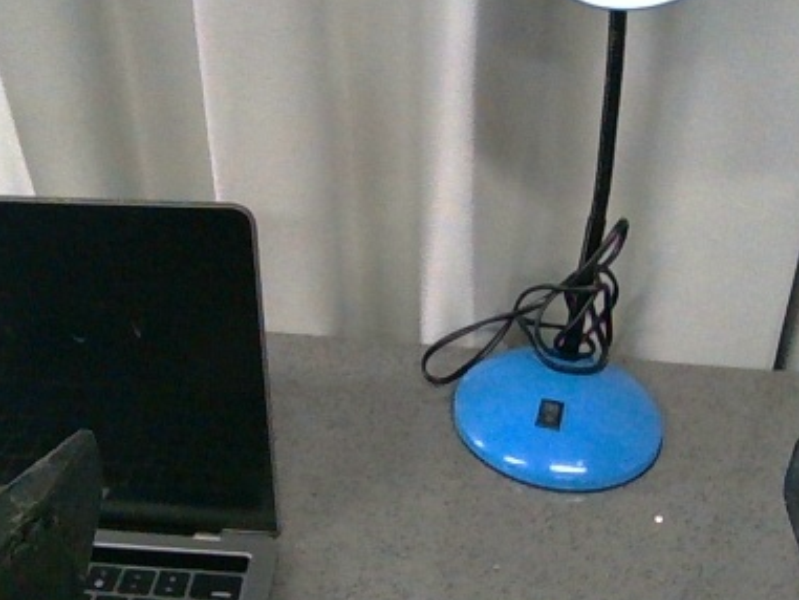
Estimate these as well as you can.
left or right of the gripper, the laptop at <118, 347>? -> Left
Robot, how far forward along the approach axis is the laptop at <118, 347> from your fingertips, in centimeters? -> 25.9 cm
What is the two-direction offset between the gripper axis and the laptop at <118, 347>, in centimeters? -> Left 12.7 cm and down 16.9 cm
